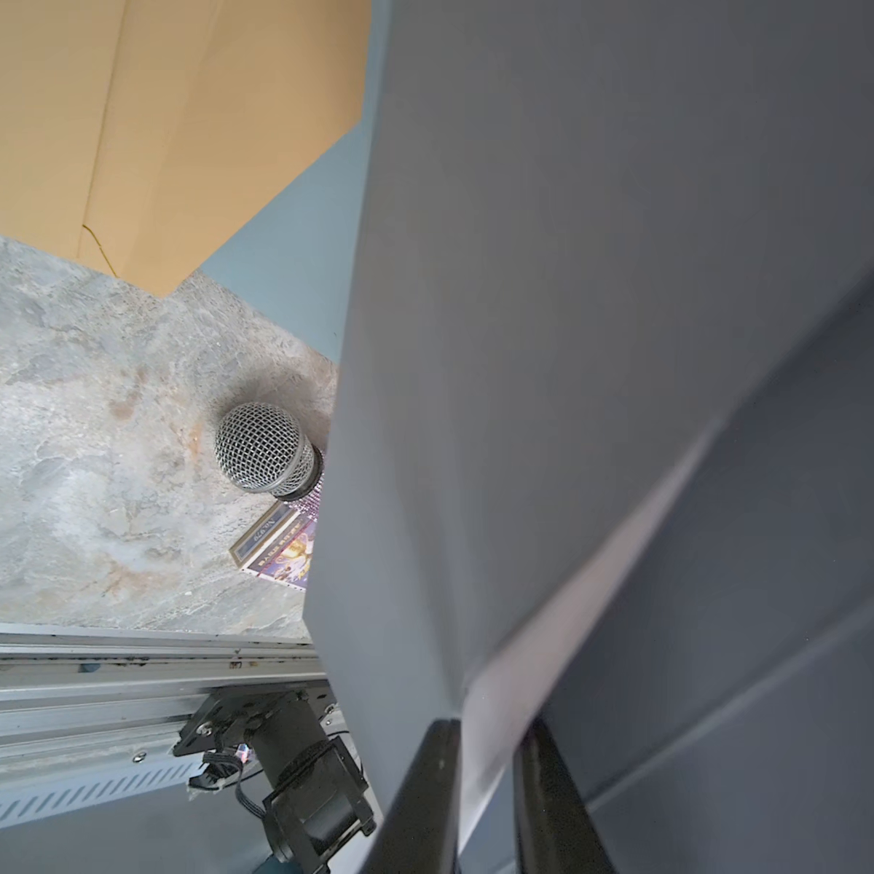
Please report the left/right offset of the microphone from the gripper. Answer: left by 12.5 centimeters
Work out how far the microphone is from the camera's viewpoint. Answer: approximately 27.2 centimeters
